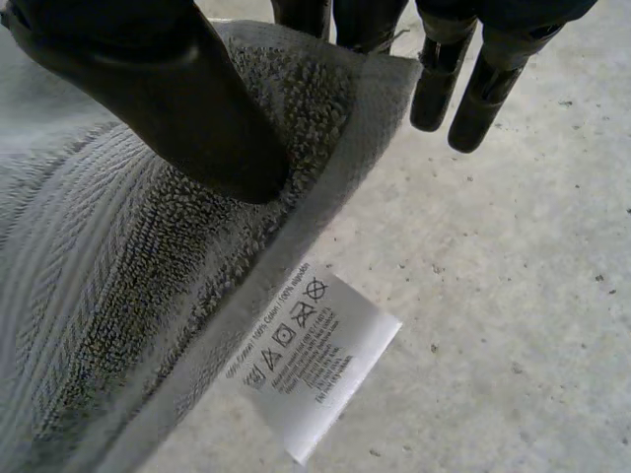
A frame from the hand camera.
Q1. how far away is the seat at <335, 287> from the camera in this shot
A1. can't see any seat

Q2. Find the floor and give the pixel.
A2. <513, 297>

Q3. Where along the depth axis is the surface at <570, 399>, counting from the camera?
A3. around 49.3 centimetres

